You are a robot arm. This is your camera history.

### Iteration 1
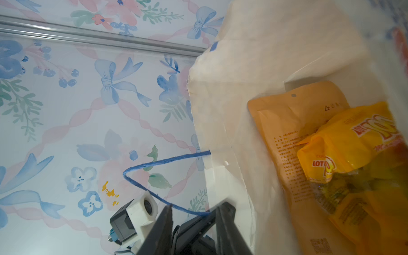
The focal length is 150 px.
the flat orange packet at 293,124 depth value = 217 mm

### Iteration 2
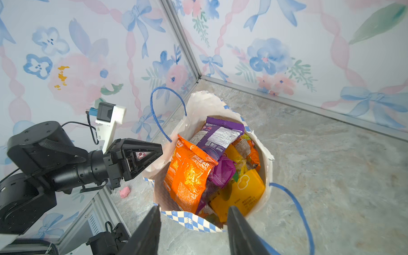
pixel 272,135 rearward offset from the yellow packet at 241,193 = 198 mm
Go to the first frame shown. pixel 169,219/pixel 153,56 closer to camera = pixel 169,219
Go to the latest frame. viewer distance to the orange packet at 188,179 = 311 mm
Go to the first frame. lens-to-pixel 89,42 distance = 454 mm
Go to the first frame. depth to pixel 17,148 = 352 mm
